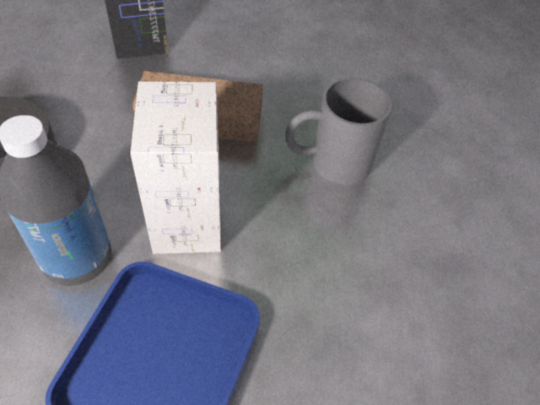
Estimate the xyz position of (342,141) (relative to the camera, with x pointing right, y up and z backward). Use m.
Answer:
(0.075, 0.064, -0.567)

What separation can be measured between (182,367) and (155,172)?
0.570 feet

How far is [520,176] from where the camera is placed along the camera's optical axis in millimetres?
644

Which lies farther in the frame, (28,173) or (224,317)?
(224,317)

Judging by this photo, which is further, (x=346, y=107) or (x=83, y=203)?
(x=346, y=107)

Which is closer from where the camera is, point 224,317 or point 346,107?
point 224,317

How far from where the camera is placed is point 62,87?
68.7 cm

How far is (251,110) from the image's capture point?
24.52 inches

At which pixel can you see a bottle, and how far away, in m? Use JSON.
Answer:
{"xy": [51, 203], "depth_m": 0.431}

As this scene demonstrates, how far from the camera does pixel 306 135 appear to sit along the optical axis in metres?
0.663

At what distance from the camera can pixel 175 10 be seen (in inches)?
31.23

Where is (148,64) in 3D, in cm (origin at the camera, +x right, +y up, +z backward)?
(-15.8, 18.0, -72.1)

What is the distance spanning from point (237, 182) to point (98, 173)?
0.501ft

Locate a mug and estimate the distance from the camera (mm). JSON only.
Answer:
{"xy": [341, 138], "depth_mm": 565}

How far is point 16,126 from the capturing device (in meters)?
0.408

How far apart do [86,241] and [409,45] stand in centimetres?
53.5

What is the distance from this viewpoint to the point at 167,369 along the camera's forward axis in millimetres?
483

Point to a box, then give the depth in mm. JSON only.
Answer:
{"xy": [178, 164], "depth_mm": 446}

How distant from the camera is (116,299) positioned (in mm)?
520

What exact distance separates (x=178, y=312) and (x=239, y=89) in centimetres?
27.2
